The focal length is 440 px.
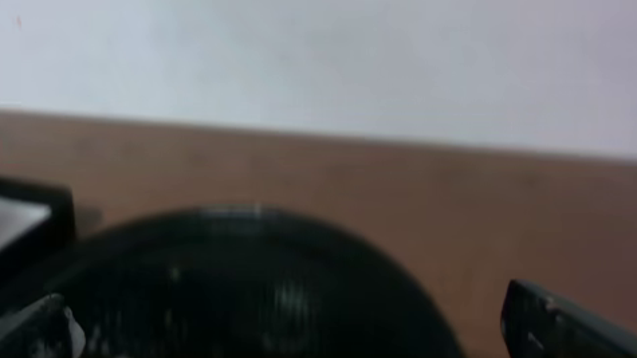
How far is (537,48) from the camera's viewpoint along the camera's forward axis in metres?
0.51

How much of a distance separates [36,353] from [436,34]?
20.82 inches

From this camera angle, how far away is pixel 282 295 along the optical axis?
34.7 cm

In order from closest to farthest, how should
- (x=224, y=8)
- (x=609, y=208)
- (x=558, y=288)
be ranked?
1. (x=558, y=288)
2. (x=609, y=208)
3. (x=224, y=8)

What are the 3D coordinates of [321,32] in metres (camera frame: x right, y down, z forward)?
(0.003, -0.189, 0.558)

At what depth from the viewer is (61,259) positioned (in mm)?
377

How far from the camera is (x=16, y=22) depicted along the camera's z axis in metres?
0.66

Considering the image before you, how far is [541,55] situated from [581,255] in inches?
9.27

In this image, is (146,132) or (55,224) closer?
(55,224)

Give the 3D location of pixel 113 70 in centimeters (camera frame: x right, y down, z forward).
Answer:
(-32.9, -17.4, 66.2)

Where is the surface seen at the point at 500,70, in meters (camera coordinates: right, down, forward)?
(0.213, -0.128, 0.529)

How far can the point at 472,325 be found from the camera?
0.33 m

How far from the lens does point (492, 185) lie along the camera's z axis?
19.85 inches

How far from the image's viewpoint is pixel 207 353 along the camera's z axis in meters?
0.30

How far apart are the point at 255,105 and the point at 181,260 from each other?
0.31m

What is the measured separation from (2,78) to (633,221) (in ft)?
3.10

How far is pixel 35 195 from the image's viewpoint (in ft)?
1.43

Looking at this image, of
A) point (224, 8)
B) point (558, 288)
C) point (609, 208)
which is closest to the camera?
point (558, 288)

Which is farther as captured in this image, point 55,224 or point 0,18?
point 0,18

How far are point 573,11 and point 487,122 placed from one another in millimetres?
147

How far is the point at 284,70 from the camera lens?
1.944ft

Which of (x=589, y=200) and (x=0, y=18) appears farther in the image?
(x=0, y=18)

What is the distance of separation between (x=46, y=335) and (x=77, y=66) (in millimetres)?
720
